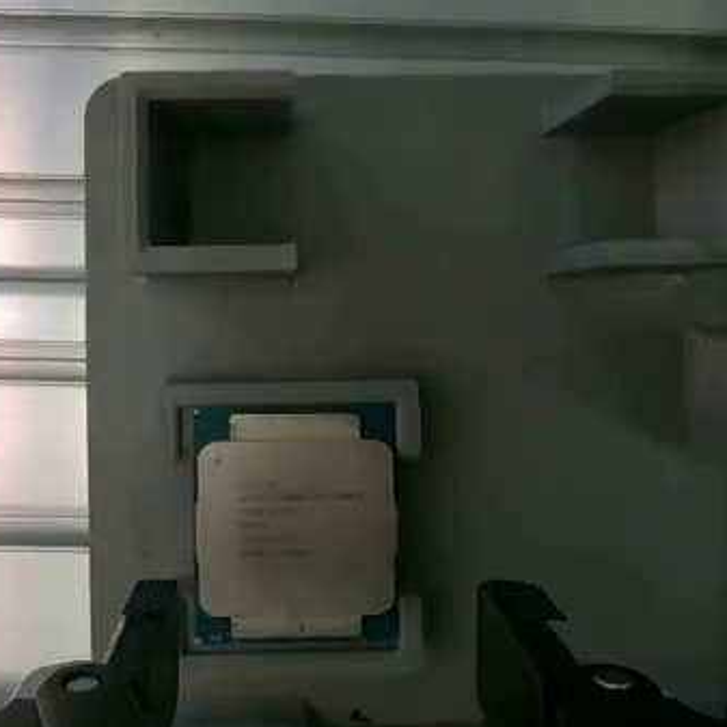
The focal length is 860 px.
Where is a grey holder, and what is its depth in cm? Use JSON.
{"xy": [665, 149], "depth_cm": 19.5}
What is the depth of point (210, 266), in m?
0.16
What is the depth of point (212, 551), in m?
0.18
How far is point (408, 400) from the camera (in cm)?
18.9
